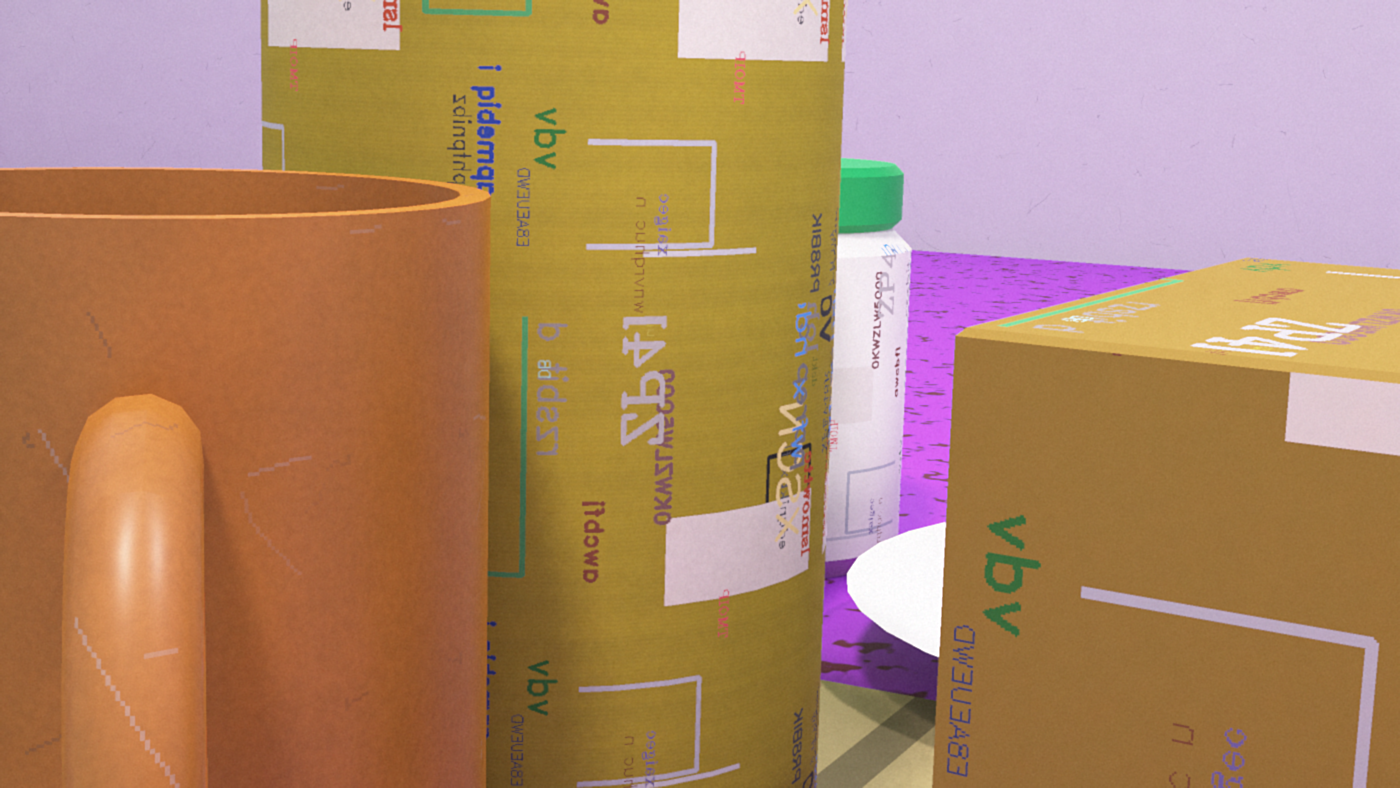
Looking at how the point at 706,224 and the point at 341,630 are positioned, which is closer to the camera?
the point at 341,630

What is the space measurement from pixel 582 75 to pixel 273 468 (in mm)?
70

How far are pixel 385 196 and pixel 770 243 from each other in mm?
47

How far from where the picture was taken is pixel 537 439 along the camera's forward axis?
226mm

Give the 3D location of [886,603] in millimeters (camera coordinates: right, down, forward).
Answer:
(37, 41, 382)

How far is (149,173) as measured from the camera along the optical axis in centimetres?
22.2

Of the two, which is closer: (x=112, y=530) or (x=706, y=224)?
(x=112, y=530)

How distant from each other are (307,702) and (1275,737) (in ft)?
0.281

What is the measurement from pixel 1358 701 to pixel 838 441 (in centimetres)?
28.7

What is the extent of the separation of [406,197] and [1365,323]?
102 millimetres

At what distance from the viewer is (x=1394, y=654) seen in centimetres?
16.2

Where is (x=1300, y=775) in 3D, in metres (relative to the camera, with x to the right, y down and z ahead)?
(0.052, 0.033, 0.168)

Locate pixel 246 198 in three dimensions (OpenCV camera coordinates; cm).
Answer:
(-5.2, -2.3, 22.3)

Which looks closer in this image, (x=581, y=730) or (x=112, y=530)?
(x=112, y=530)

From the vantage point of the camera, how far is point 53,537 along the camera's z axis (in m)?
0.164

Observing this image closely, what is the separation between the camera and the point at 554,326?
0.224 metres

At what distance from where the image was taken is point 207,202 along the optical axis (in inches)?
8.80

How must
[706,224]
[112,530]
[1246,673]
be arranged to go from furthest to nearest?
[706,224], [1246,673], [112,530]

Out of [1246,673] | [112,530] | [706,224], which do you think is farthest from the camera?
[706,224]

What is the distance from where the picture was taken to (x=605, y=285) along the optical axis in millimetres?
224

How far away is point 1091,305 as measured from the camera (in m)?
0.199

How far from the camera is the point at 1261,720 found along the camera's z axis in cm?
16.9

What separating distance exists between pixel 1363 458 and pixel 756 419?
90 millimetres
